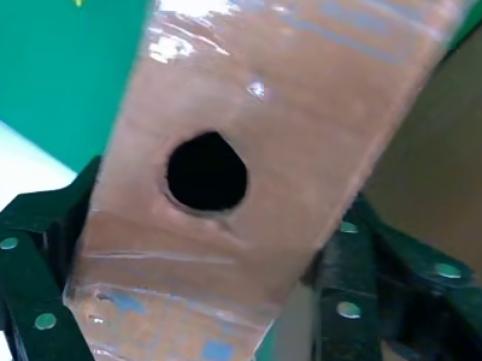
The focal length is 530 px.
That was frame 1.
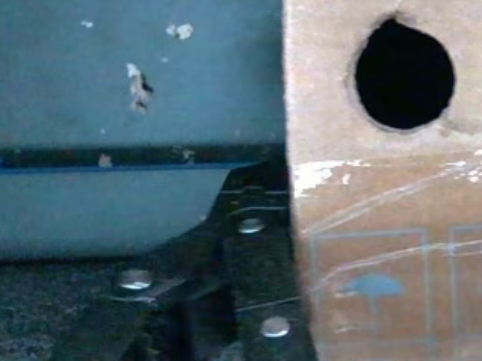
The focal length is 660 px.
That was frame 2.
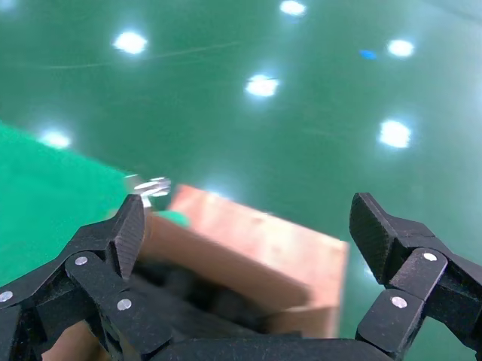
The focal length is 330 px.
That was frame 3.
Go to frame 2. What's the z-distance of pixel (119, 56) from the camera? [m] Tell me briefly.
0.319 metres, roughly.
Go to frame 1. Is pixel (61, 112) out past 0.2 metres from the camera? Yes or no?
Yes
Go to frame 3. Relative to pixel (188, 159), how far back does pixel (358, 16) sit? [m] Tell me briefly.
by 0.194 metres
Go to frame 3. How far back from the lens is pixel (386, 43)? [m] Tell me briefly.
It's roughly 0.760 metres from the lens.
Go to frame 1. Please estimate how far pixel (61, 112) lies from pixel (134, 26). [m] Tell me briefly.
Best guess: 0.093 metres.
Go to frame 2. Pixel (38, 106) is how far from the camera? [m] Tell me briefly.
It's 0.329 metres away.
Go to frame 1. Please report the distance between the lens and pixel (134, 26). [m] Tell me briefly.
Somewhere near 0.337 metres.
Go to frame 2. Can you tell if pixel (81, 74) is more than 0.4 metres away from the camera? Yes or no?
No
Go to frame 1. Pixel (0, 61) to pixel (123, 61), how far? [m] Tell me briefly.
roughly 0.098 metres
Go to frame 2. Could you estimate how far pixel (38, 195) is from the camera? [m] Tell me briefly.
Approximately 0.313 metres.
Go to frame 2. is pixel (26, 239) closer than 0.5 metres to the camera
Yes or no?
Yes
